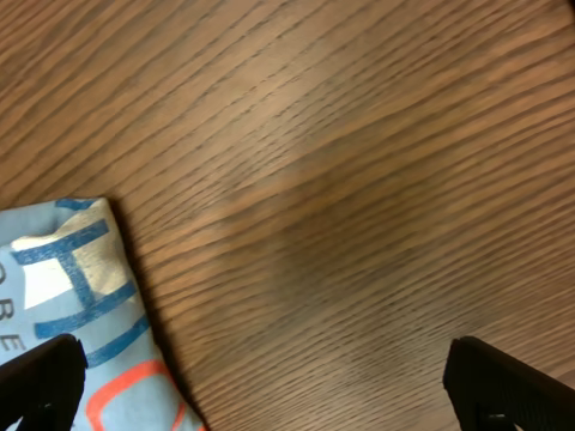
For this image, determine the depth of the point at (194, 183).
Close to 8.0 inches.
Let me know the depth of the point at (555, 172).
Approximately 7.6 inches.
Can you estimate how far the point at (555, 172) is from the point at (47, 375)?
8.6 inches
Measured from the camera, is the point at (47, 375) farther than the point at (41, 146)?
Nope
